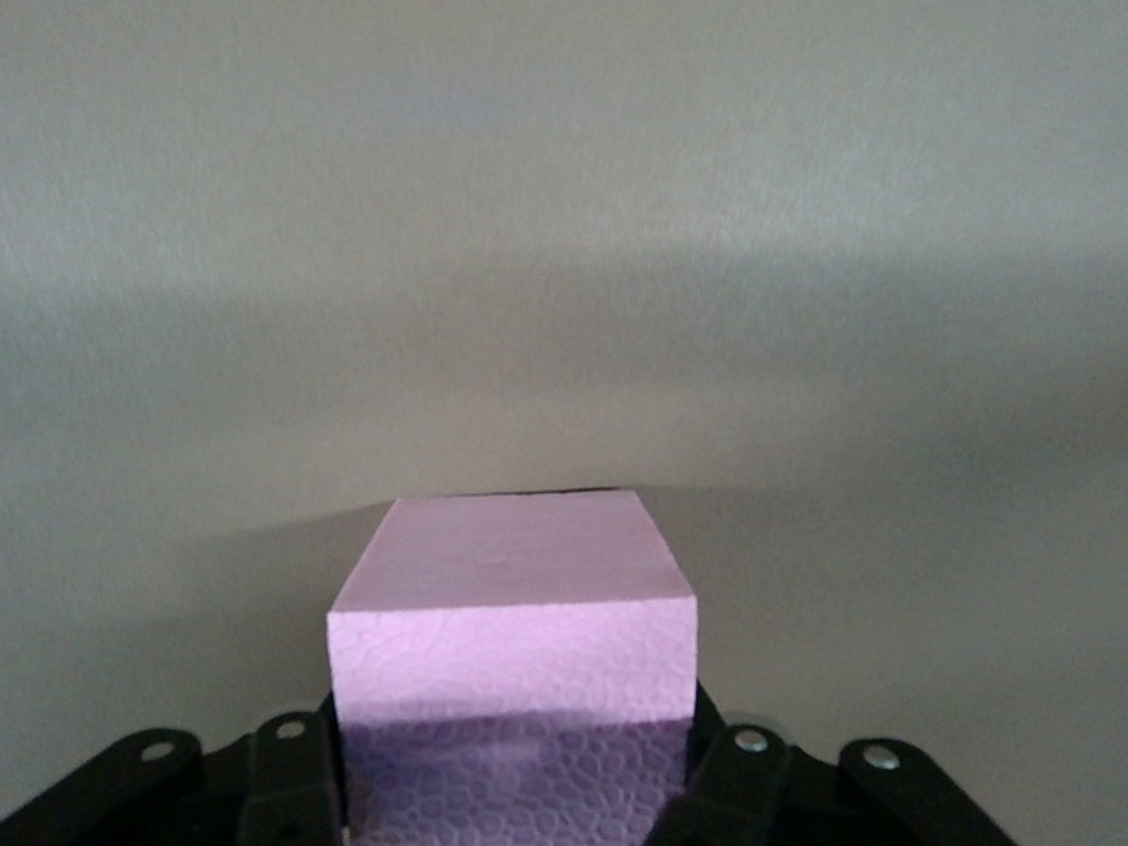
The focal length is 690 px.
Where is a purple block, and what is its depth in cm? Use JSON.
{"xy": [515, 633], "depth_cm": 10.9}
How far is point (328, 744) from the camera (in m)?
0.108
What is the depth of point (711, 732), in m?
0.117
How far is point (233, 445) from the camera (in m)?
0.154
